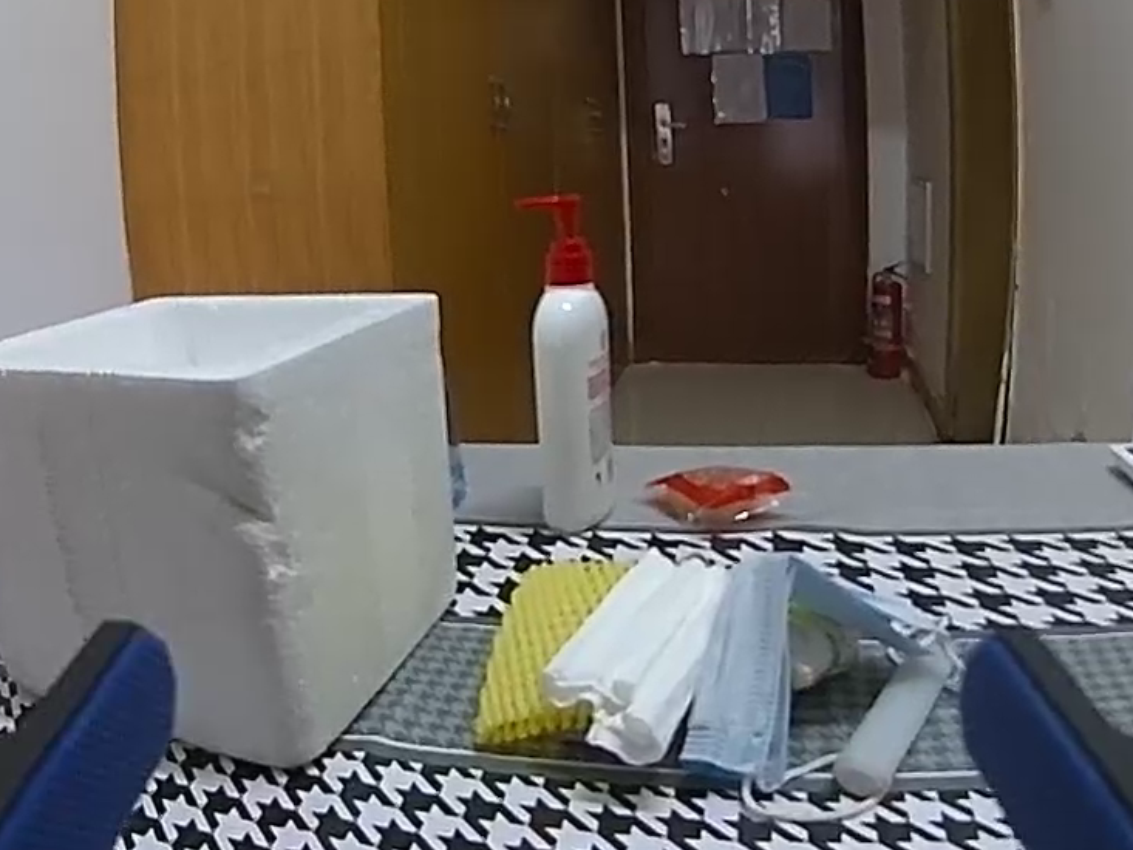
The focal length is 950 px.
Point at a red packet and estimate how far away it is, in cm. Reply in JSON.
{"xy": [717, 495], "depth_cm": 55.7}
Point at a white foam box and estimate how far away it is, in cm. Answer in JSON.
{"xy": [209, 527], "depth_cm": 31.5}
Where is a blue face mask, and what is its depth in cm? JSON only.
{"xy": [750, 682], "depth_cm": 32.8}
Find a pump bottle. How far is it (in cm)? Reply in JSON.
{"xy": [572, 388], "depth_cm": 54.8}
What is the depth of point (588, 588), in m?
0.417
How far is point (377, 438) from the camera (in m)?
0.393
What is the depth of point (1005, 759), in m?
0.092
